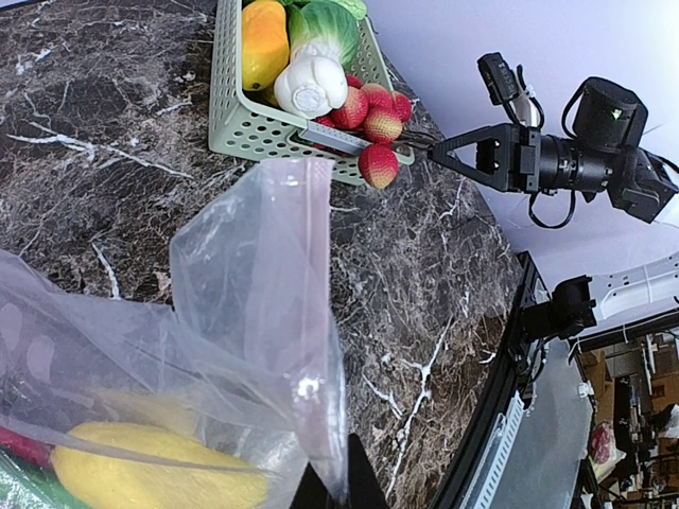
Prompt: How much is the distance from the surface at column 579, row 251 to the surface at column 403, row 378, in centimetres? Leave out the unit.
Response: 57.8

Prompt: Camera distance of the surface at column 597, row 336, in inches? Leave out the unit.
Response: 28.0

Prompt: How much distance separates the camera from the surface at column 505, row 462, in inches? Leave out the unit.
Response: 17.6

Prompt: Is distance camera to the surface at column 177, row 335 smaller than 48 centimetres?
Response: yes

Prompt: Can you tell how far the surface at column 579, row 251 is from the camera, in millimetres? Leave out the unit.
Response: 677

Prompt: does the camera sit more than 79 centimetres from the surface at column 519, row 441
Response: no

